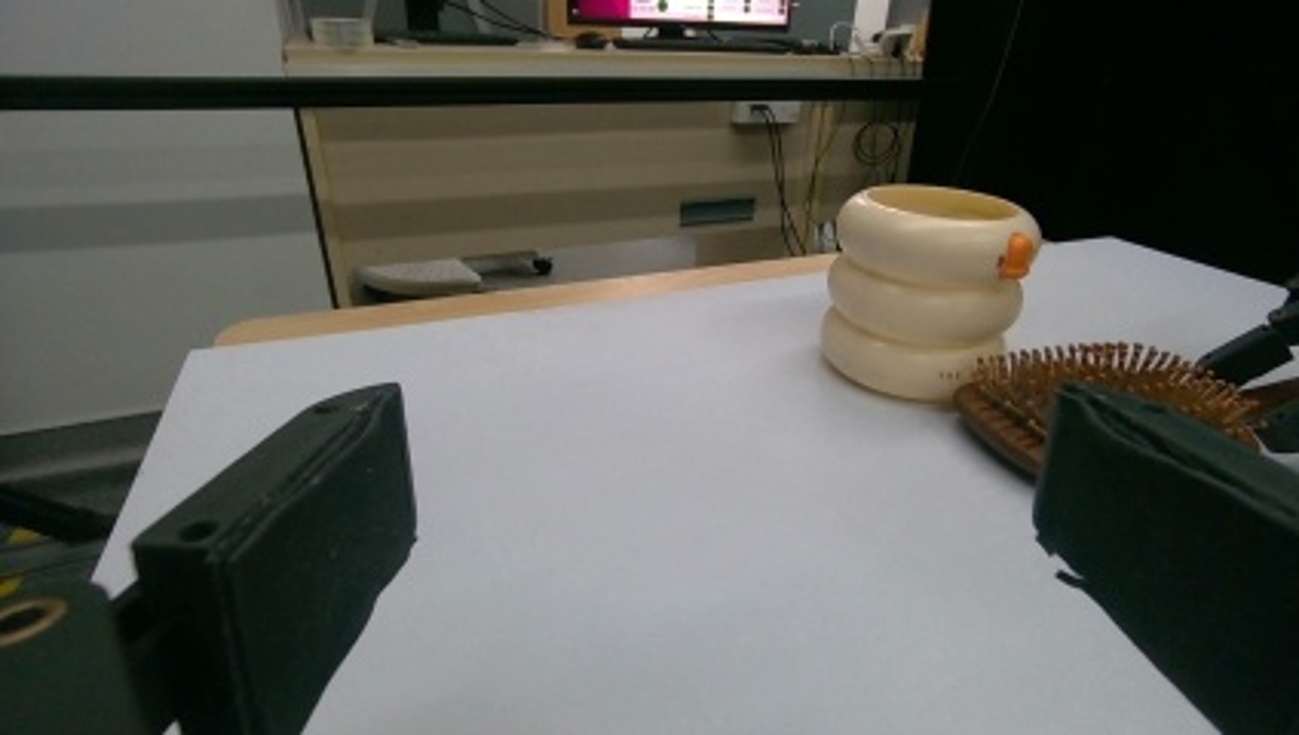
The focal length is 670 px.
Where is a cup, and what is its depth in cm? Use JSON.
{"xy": [923, 289], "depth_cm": 34.9}
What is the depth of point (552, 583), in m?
0.239
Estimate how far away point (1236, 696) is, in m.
0.066
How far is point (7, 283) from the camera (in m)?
1.154
